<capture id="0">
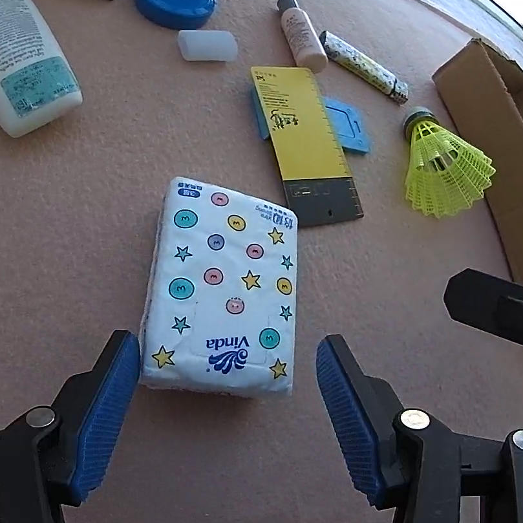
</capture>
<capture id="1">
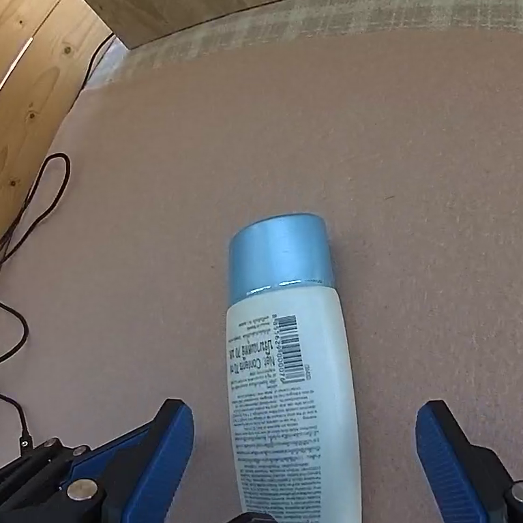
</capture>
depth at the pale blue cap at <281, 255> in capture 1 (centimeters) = 15
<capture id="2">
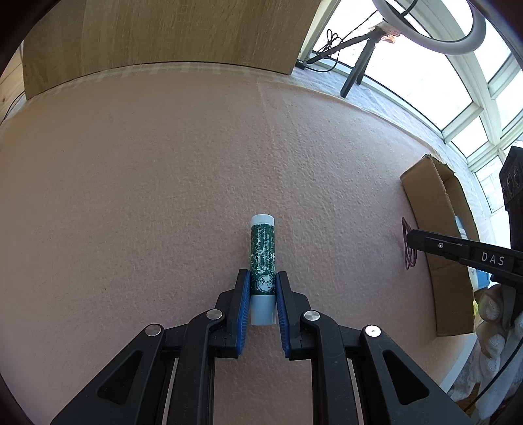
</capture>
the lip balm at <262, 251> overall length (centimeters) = 7
